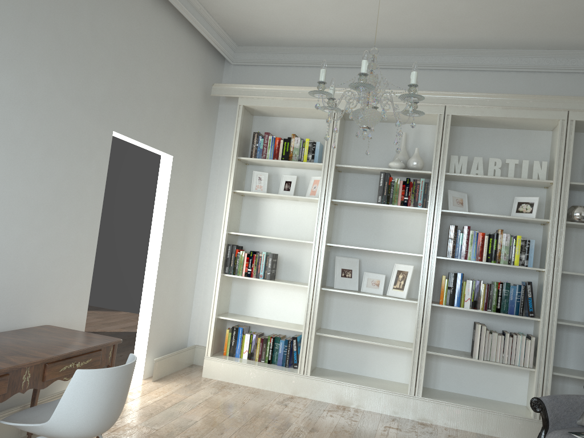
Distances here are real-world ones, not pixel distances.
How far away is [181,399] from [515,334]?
281 centimetres

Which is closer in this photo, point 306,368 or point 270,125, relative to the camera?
point 306,368

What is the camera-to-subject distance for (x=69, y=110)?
324 centimetres

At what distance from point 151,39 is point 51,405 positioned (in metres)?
2.83

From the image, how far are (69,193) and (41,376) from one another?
1.34m

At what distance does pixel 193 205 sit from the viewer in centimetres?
504

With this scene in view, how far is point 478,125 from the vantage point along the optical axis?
464 cm

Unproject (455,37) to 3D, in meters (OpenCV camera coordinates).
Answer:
(1.45, -1.61, 4.50)

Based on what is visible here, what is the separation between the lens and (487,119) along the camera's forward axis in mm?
4412

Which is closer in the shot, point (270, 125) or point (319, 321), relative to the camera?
point (319, 321)

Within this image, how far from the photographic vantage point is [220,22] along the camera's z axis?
477cm

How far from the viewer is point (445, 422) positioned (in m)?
4.18

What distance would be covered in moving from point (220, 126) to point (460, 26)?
8.28ft

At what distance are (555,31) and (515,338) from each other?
2.55 metres

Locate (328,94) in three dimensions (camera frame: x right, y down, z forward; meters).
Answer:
(0.18, -0.62, 2.54)

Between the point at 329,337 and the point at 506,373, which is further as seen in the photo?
the point at 329,337

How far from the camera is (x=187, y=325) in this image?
5.21 metres

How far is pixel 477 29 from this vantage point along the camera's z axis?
169 inches

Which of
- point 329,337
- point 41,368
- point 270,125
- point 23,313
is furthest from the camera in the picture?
point 270,125

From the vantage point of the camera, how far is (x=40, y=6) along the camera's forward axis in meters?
2.93

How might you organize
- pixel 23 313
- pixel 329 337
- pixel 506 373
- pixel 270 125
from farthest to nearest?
pixel 270 125
pixel 329 337
pixel 506 373
pixel 23 313

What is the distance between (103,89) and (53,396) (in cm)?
208

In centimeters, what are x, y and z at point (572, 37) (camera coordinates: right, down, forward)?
(234, -152, 422)
